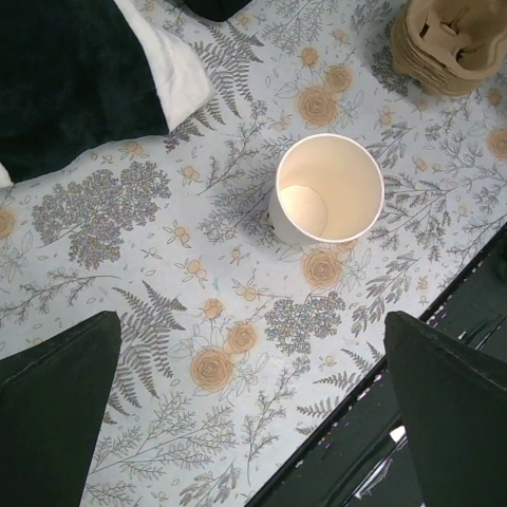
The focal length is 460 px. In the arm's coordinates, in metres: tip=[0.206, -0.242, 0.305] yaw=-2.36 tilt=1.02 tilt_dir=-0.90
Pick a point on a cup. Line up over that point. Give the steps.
Cup: at (325, 205)
Spot straight below the gripper: (204, 320)
Gap right in the picture ~ 0.120 m
Gap up in the picture ~ 0.116 m
Picture right, in the arm's axes = (cos(yaw), sin(yaw)) = (cos(-2.36), sin(-2.36)) = (-0.710, -0.704)
Picture up, in the arm's axes = (-sin(yaw), cos(yaw)) = (0.704, -0.710)
Move = gap right * picture right + gap up * picture up = 0.120 * (-0.710, -0.704) + 0.116 * (0.704, -0.710) = (-0.004, -0.167) m
Goal = tip + move = (0.206, -0.242) + (-0.004, -0.167) = (0.202, -0.409) m
Distance to move = sqrt((-0.004)**2 + (-0.167)**2) = 0.167 m
Lined up already (within 0.02 m)? 0.167 >= 0.02, so no
